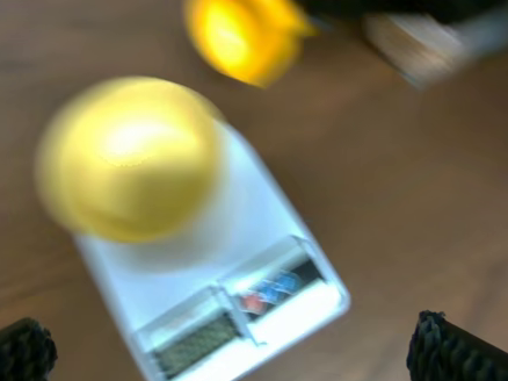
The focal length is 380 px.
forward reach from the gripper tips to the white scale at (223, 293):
15 centimetres
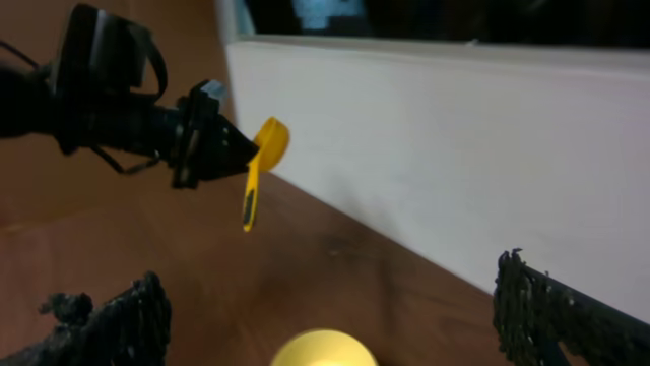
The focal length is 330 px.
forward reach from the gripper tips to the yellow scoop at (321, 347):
21 centimetres
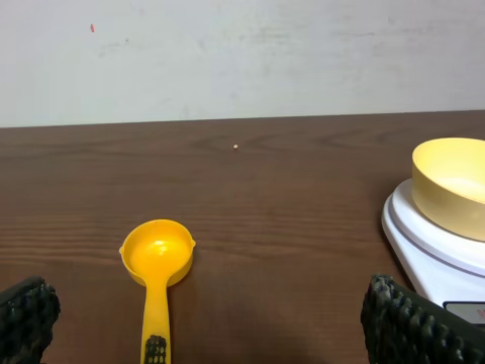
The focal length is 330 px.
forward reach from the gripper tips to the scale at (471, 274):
14 centimetres
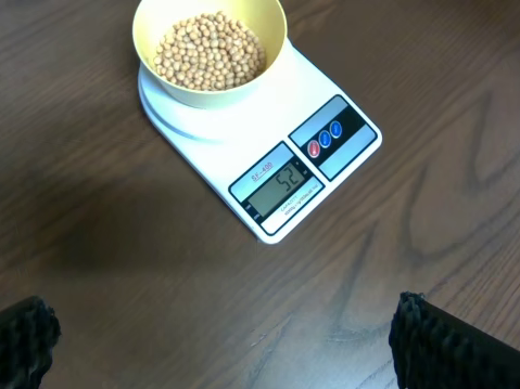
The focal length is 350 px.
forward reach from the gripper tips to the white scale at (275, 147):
22 centimetres
